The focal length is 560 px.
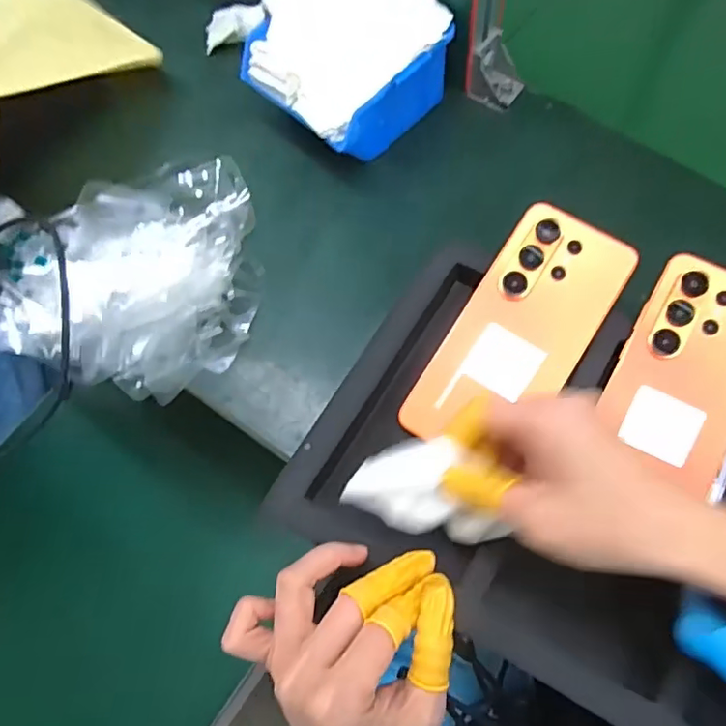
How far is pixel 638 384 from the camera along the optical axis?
32.1 cm

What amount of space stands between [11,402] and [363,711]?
0.67 metres

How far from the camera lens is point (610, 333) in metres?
0.33

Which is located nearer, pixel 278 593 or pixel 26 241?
pixel 278 593

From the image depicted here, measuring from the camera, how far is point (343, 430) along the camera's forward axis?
339 millimetres

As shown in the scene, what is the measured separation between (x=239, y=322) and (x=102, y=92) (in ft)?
0.79

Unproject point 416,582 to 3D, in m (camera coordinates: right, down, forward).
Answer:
(0.028, 0.111, 0.270)

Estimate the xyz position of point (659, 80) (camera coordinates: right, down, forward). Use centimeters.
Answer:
(65.6, -61.2, 122.1)

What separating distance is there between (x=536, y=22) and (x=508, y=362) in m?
1.23

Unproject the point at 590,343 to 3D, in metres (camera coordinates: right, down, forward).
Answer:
(0.141, -0.011, 0.333)

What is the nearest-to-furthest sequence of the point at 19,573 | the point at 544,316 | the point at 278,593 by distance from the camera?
the point at 278,593
the point at 544,316
the point at 19,573

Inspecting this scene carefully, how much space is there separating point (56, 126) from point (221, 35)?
166 millimetres

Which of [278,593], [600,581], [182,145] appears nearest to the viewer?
[278,593]

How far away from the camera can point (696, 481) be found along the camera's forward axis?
0.991 feet

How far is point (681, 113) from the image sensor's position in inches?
48.32

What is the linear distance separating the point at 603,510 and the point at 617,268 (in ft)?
0.58

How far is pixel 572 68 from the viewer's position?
51.03 inches

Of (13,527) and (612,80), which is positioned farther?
(612,80)

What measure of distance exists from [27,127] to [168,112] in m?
0.11

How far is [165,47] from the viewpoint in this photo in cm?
54.2

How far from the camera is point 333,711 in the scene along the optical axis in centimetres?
22.1

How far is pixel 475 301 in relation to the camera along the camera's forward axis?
356mm

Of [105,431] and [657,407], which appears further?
[105,431]
